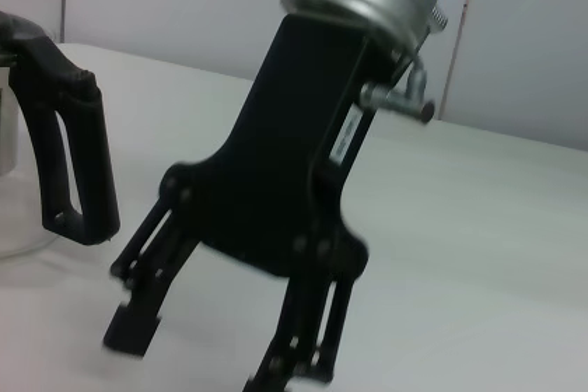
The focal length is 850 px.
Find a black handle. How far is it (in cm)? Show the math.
Position in the image: (65, 163)
Endpoints: (35, 24), (95, 244)
Apparent size = √((95 − 35)² + (244 − 24)²) = 228 px
Real size ≈ 12.0 cm
Depth = focal length × real size / apparent size = 850 × 12.0 / 228 = 44.7 cm
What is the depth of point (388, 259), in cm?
54.2
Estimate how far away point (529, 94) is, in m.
0.83
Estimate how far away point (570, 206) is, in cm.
67.6
